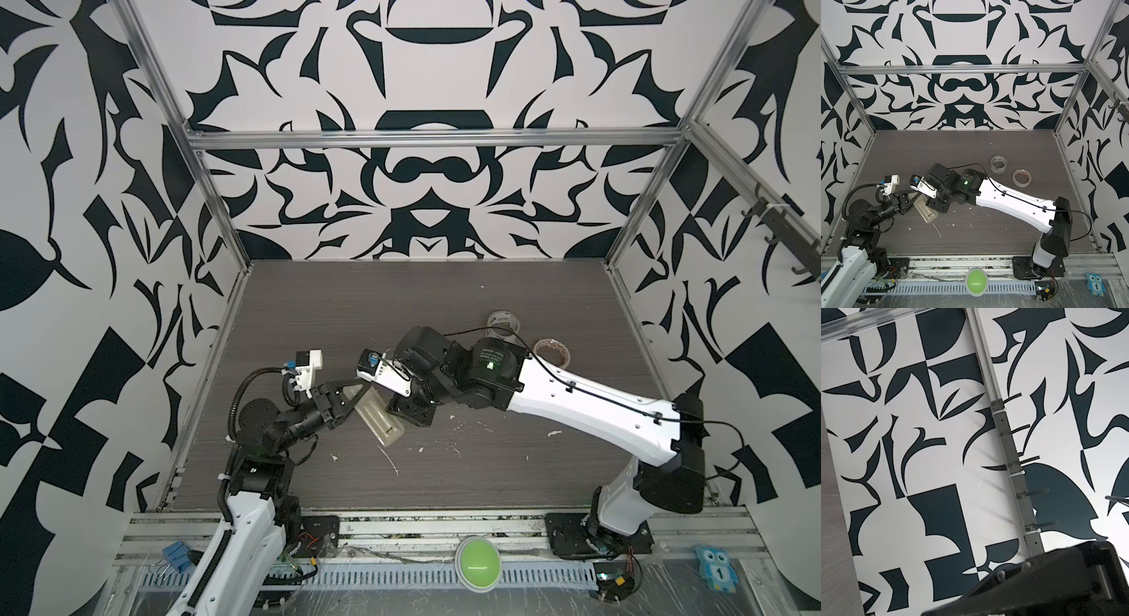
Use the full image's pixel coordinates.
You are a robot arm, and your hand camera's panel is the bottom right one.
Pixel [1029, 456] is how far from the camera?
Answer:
~34.3 in
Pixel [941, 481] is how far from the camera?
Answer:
~33.2 in
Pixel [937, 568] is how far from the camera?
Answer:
~32.2 in
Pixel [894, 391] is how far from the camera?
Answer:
~33.9 in
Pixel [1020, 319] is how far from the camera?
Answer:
~36.2 in
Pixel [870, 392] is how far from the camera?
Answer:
~33.6 in
